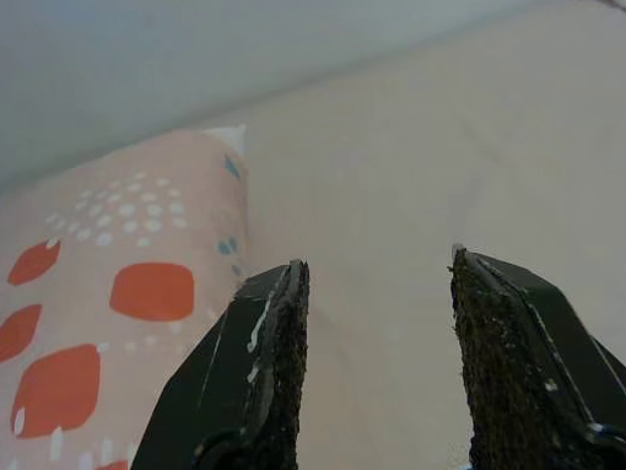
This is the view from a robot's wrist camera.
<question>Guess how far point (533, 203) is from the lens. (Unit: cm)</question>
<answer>53.3</answer>
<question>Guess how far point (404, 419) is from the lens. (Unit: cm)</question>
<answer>39.7</answer>
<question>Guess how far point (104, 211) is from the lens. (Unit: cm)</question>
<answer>43.8</answer>
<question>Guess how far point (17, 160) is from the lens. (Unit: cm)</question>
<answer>86.0</answer>
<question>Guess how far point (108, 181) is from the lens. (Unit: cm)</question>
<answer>48.6</answer>
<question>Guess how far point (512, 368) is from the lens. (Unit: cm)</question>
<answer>7.3</answer>
